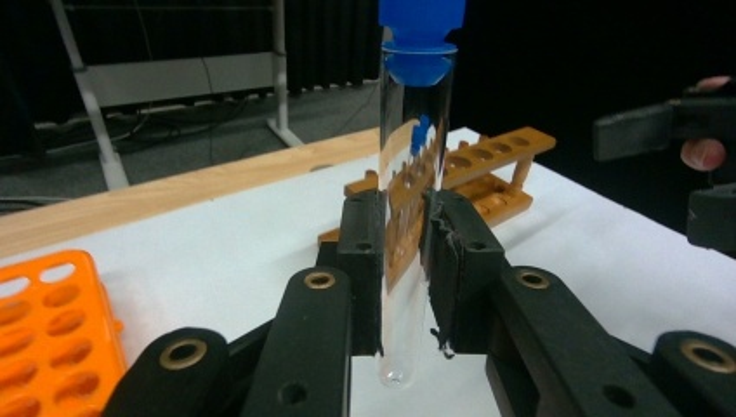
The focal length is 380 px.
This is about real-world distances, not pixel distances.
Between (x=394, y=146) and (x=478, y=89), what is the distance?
1.310 metres

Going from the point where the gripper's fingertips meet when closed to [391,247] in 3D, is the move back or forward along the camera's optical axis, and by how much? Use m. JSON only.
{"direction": "back", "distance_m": 0.030}

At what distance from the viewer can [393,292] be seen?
8.8 centimetres

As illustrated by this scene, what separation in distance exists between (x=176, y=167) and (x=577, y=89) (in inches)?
58.46

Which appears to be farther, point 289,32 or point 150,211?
point 289,32

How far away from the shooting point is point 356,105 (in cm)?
235.2

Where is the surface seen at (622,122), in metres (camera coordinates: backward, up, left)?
(-0.218, 0.051, -0.148)

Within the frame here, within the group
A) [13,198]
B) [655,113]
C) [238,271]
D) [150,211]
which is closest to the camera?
[655,113]

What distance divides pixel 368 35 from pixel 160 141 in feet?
4.839

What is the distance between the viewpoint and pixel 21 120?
48.80 inches

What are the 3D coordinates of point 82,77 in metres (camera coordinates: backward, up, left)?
(-1.297, 0.458, 0.992)

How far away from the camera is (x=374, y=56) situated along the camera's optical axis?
260.2 cm

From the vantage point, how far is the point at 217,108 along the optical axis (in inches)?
82.27

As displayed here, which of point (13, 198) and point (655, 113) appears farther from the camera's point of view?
point (13, 198)

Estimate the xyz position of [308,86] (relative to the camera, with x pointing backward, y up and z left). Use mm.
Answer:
(-2392, 782, 383)

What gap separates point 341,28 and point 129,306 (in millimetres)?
2365

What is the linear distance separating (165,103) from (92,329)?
2.070 m

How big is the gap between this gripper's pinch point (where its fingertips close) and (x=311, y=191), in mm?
310

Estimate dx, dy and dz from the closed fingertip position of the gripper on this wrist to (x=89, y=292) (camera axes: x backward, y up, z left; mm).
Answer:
(-106, -42, 174)

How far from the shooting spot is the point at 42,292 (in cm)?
21.7

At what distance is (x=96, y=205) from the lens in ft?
1.278

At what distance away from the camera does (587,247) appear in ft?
1.247

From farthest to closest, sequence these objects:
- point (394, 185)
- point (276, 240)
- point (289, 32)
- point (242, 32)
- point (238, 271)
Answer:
point (289, 32) → point (242, 32) → point (276, 240) → point (238, 271) → point (394, 185)

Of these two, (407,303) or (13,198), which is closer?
(407,303)

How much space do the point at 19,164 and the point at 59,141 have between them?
19.3 centimetres

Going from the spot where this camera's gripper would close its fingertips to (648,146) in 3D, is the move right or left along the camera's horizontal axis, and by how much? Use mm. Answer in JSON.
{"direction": "right", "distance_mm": 158}

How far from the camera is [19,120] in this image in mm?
1239
